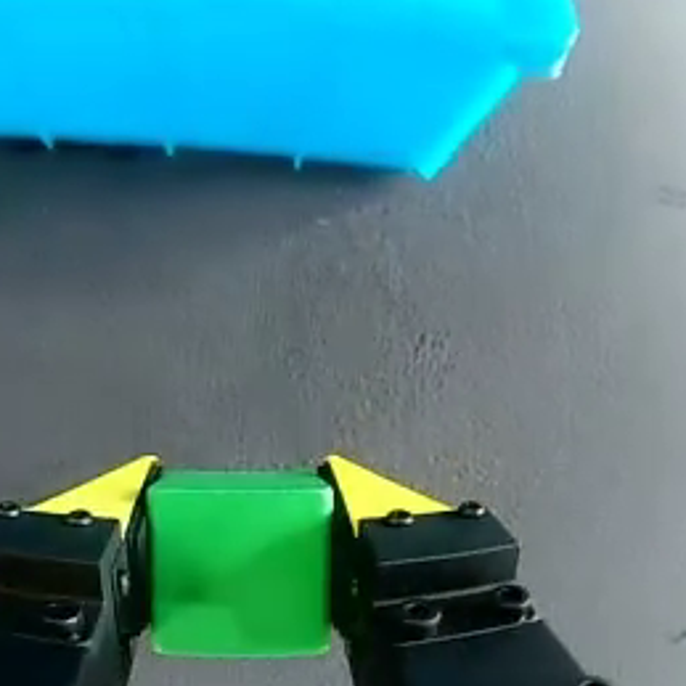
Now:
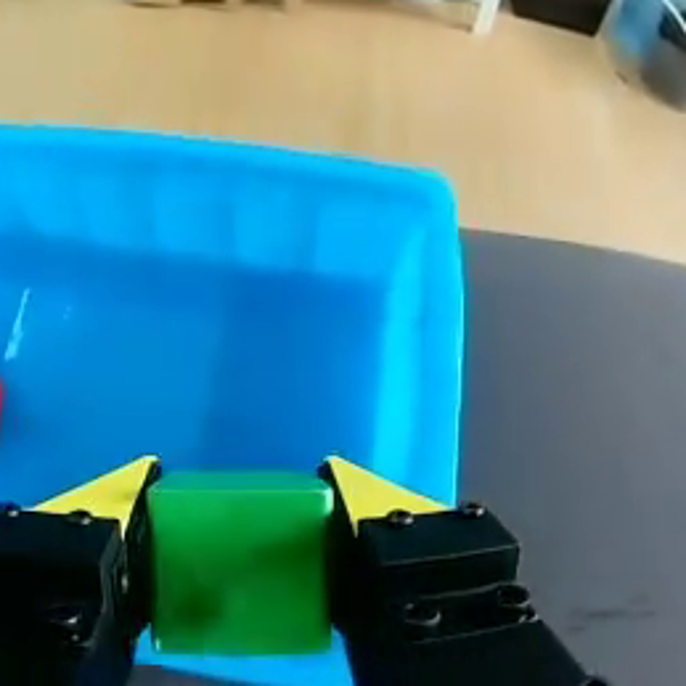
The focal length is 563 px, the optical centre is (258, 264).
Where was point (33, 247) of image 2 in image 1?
out of view
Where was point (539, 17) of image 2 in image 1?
out of view
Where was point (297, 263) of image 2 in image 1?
out of view
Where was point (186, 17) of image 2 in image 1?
out of view
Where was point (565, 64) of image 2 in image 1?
out of view
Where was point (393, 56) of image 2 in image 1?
out of view
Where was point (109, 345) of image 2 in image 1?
out of view
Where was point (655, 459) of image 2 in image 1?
[683, 60]
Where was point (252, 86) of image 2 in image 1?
out of view
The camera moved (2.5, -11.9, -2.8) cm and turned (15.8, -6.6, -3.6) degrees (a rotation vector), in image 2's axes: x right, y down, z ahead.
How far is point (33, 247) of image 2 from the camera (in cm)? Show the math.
Match in image 1: out of view, so can't triangulate
Depth by eye ≈ 25.8 cm
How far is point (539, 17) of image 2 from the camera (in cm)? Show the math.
Match in image 1: out of view, so can't triangulate
Depth by eye ≈ 152.3 cm
